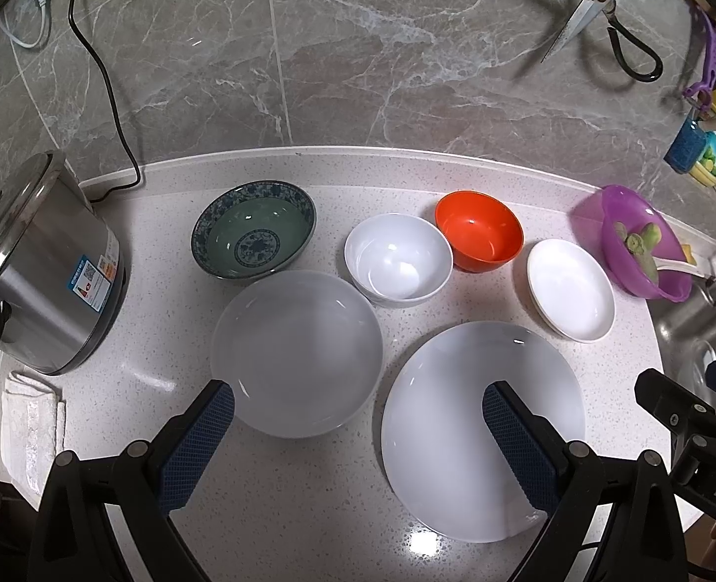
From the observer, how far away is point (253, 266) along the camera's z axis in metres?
0.34

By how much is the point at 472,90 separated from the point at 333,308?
0.31 metres

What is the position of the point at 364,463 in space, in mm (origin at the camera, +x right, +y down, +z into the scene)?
(5, 157, 248)

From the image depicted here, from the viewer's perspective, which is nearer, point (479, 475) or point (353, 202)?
point (479, 475)

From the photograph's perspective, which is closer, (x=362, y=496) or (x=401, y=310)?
(x=362, y=496)

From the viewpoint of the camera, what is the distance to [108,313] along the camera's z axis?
29.1 centimetres

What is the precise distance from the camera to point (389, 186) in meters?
0.42

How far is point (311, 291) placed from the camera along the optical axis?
33.1 centimetres

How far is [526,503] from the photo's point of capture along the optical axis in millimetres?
216

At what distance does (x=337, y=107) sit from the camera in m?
0.33

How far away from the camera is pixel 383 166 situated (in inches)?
15.27

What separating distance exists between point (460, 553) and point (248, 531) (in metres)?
0.20

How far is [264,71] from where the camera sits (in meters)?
0.28

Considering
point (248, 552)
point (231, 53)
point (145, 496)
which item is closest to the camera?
point (145, 496)

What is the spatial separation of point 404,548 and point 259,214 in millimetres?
411

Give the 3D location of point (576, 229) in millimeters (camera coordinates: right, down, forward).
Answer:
(358, -104, 402)

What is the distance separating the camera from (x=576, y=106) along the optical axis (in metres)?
0.27

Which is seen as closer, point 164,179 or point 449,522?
point 449,522

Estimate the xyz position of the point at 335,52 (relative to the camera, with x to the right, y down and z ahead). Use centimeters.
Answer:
(-2.5, -26.4, 26.1)

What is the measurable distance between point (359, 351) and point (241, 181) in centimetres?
30.7

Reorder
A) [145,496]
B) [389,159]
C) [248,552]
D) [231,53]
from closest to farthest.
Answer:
1. [145,496]
2. [248,552]
3. [231,53]
4. [389,159]

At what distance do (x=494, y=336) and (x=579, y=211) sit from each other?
31.7 centimetres

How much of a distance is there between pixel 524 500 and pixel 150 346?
1.466 feet
